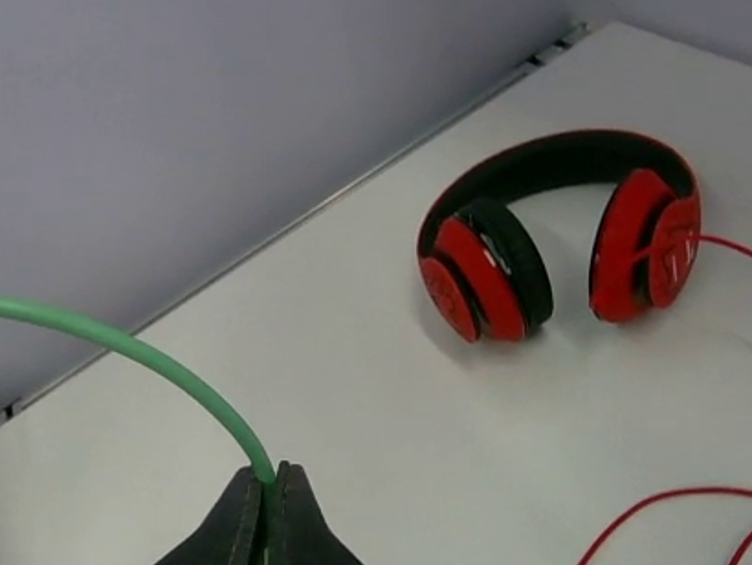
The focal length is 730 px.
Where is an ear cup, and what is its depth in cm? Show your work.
Position in the image: (619, 281)
Edge pixels: (611, 321), (645, 169)
Span in the image = √((645 − 611)² + (321 − 169)²) = 156 px
True span ≈ 8.2 cm
Distance from the camera = focal length × true span / span in the image = 730 × 8.2 / 156 = 38.4 cm
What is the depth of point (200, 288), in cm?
67.7
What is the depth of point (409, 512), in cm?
41.9
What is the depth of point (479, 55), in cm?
67.9
